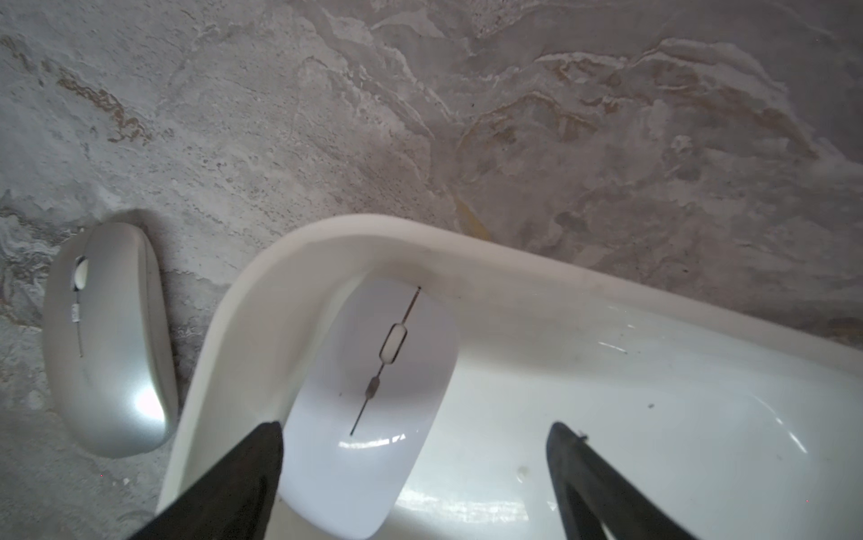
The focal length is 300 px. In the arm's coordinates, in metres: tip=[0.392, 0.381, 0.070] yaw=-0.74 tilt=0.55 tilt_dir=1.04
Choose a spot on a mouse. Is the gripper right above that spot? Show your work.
Mouse: pixel (373, 397)
Spot straight below the gripper: (424, 405)
Error right in the picture ≈ -0.021 m
Error up in the picture ≈ 0.002 m
Picture right, in the arm's axes = (cos(yaw), sin(yaw)) = (cos(-0.74), sin(-0.74)) = (0.738, -0.674)
Picture up, in the arm's axes = (-sin(yaw), cos(yaw)) = (0.674, 0.738)
Move = error right × picture right + error up × picture up = -0.021 × (0.738, -0.674) + 0.002 × (0.674, 0.738) = (-0.014, 0.016) m
Target = tip + move = (0.392, 0.381) + (-0.014, 0.016) = (0.378, 0.397) m
Distance to move = √((-0.014)² + 0.016²) = 0.021 m
Lined up (within 0.02 m)? 0.021 ≥ 0.02, so no
